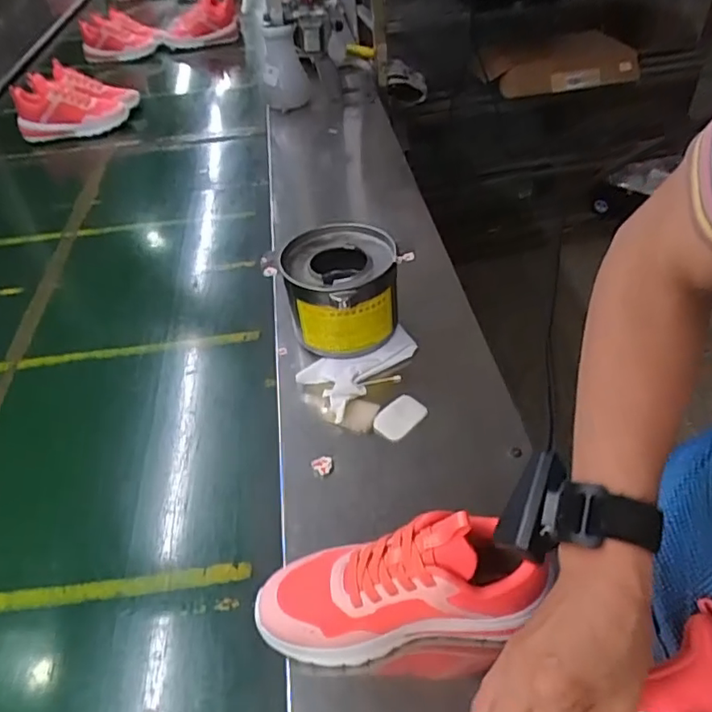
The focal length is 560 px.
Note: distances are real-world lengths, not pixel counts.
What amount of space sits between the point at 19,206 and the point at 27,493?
972 millimetres

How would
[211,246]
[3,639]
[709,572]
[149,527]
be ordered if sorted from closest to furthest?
[709,572]
[3,639]
[149,527]
[211,246]

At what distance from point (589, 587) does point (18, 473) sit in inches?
25.04

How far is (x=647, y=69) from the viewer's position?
1.650 metres

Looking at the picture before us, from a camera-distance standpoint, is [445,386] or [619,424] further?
[445,386]

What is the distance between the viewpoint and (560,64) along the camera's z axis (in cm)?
160.9

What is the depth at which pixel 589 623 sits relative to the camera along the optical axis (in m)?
0.295

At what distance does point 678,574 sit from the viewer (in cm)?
36.3

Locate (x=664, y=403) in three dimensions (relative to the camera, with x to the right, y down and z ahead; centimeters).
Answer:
(17.5, 2.7, 32.1)

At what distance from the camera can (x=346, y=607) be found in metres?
0.427

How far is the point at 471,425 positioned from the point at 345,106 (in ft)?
3.464

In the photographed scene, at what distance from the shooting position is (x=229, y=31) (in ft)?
5.959

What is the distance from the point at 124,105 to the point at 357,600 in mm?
1353

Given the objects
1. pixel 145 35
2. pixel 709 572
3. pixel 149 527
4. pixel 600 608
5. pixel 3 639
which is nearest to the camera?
pixel 600 608

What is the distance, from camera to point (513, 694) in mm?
302

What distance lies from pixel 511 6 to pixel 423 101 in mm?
310

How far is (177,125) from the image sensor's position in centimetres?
145.3

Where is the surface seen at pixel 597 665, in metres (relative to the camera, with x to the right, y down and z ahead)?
(0.121, 0.156, 0.284)

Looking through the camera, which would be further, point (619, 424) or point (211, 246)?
point (211, 246)

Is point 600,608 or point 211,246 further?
point 211,246

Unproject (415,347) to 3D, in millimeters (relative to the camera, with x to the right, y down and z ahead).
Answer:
(74, -11, 701)

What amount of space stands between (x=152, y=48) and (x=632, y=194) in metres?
1.609

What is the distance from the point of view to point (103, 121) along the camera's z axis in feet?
4.346
